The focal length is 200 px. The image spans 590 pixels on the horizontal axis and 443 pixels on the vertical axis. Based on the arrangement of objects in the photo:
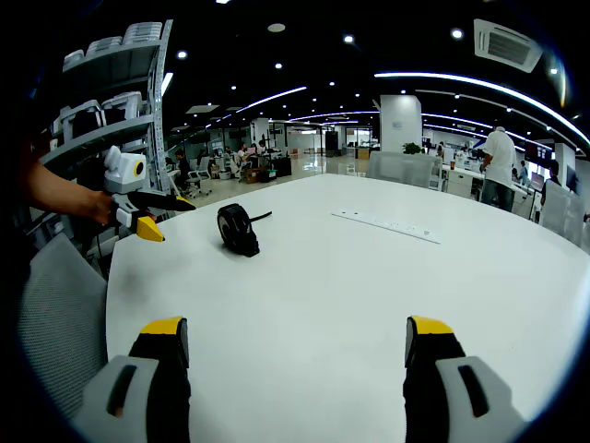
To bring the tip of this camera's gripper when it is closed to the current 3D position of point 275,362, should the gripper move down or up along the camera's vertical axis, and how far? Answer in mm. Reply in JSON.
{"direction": "down", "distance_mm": 74}

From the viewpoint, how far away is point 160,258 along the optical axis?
34.9 cm

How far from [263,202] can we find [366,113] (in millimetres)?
6008

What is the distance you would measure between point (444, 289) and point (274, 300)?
25.8 centimetres

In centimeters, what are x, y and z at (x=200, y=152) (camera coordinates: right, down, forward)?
(-314.4, -245.5, 542.1)

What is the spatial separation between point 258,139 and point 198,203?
129.31 inches

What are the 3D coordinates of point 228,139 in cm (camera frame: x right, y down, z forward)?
(-227.2, -290.0, 562.6)

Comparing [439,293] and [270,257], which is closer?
[439,293]

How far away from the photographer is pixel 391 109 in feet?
14.316

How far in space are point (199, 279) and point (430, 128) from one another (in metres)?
7.313

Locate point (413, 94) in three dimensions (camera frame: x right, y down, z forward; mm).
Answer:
(3304, -3830, 3860)

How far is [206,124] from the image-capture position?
5225 mm

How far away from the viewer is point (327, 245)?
0.376 m

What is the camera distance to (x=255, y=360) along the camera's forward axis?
16.5 centimetres

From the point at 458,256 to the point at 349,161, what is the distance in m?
5.695

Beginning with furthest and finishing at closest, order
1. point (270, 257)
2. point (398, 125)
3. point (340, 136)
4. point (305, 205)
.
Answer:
point (340, 136)
point (398, 125)
point (305, 205)
point (270, 257)

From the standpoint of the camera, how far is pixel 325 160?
18.043 ft

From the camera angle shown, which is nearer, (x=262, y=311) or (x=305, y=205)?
(x=262, y=311)

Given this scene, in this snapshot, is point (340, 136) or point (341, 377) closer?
point (341, 377)

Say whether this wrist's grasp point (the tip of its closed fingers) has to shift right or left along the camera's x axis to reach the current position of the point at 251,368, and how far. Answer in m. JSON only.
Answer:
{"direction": "left", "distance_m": 0.051}

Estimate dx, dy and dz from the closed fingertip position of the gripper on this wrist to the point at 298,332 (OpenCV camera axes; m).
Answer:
(-0.004, 0.056, 0.074)

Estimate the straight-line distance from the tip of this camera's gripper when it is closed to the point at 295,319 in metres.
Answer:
0.104

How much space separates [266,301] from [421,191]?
0.846m

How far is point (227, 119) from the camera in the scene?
5.379m

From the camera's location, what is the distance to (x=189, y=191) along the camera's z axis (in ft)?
13.830

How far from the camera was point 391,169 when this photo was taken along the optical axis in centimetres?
108.8

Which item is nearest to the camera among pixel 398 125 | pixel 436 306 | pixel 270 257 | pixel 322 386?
pixel 322 386
